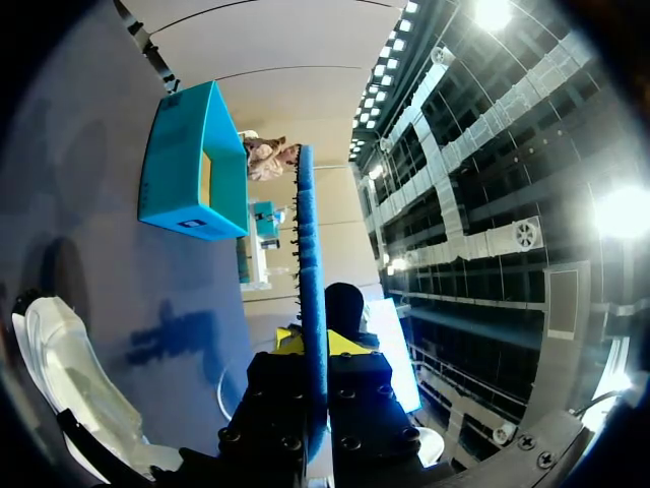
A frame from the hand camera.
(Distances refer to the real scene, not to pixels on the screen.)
Query: Pixel x=455, y=226 from pixel x=284, y=289, distance? No need to be exact.
Result: 4.0 m
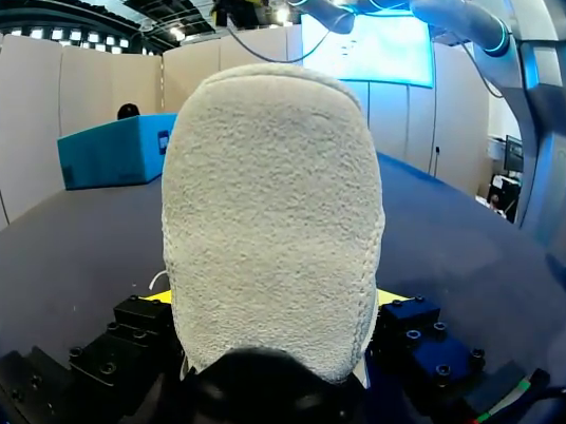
Query: Pixel x=369, y=94 from pixel x=394, y=263, distance? No need to be exact.
Result: 2.2 m
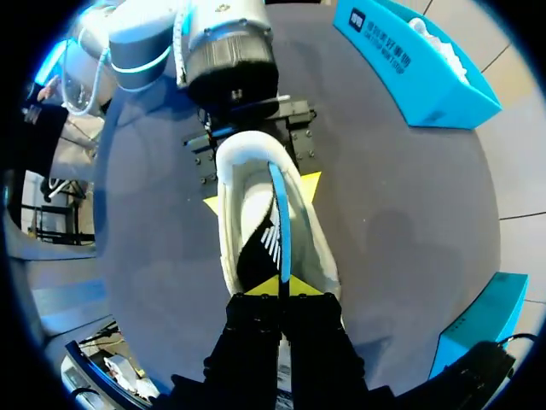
Query: Pixel x=398, y=96 from pixel x=246, y=197, distance? No need to be exact.
Result: 0.3 m
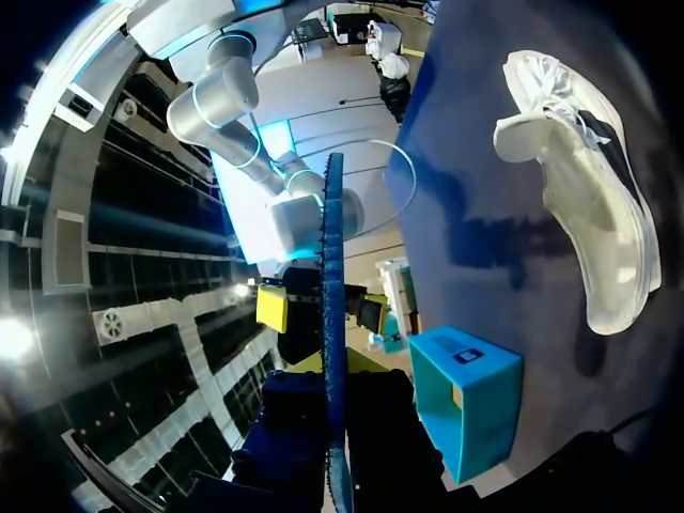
Query: Pixel x=486, y=308 from pixel x=332, y=236, distance? No need to be exact.
Result: 0.5 m
